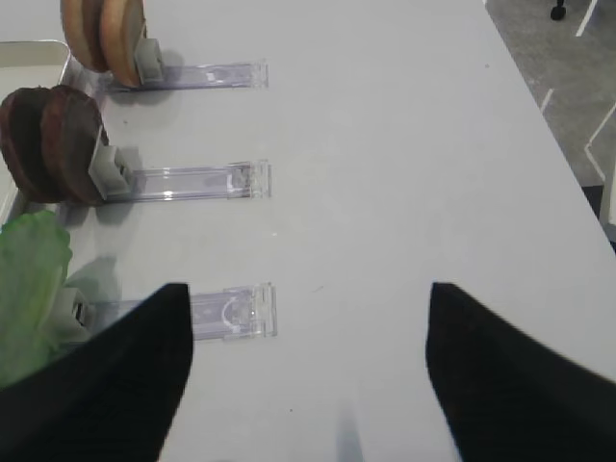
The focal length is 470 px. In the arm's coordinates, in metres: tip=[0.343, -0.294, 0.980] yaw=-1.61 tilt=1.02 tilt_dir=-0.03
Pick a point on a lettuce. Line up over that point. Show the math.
Lettuce: pixel (29, 278)
Spot straight below the gripper: (312, 461)
Offset right in the picture ≈ -0.160 m
Offset up in the picture ≈ 0.080 m
Picture right, in the arm's axes = (cos(yaw), sin(yaw)) = (cos(-1.61), sin(-1.61)) = (-0.039, -0.999)
Picture up, in the arm's axes = (-sin(yaw), cos(yaw)) = (0.999, -0.039)
Move = offset right × picture right + offset up × picture up = -0.160 × (-0.039, -0.999) + 0.080 × (0.999, -0.039) = (0.086, 0.157) m
Goal = tip + move = (0.343, -0.294) + (0.086, 0.157) = (0.429, -0.137) m
Length of the move = √(0.086² + 0.157²) = 0.179 m
Already lined up (within 0.02 m)? 0.179 ≥ 0.02, so no
